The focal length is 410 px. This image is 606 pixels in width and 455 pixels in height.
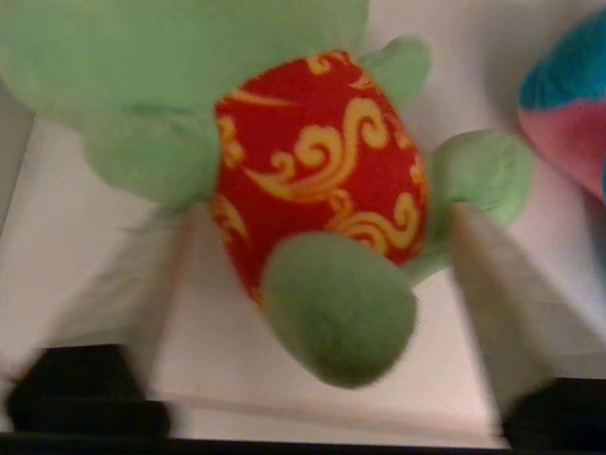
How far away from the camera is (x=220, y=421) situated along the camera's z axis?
0.586 feet

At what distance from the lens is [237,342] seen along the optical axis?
182mm

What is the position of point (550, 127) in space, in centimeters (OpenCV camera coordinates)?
(10.6, -4.3, 18.2)

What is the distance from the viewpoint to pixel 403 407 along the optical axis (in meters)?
0.190

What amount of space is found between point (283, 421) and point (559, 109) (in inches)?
6.99

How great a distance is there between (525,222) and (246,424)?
163 millimetres

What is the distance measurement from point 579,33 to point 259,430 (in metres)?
0.208

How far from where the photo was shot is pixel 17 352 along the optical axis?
17.1 cm

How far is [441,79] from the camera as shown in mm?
209

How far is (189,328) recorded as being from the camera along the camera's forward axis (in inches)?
7.08

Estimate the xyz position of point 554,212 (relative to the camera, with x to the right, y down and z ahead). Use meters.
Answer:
(0.123, -0.008, 0.208)

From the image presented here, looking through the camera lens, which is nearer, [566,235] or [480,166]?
[480,166]

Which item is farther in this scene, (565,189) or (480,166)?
(565,189)

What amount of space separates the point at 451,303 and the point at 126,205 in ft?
0.509

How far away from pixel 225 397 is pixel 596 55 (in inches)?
7.94

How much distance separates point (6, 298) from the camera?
6.51 inches

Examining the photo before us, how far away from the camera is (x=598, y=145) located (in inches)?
6.68

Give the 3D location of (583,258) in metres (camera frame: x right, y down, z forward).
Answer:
(0.136, 0.015, 0.207)

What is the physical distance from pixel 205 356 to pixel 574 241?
185 mm

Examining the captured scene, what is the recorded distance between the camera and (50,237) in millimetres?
171

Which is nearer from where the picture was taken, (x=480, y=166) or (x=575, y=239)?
(x=480, y=166)
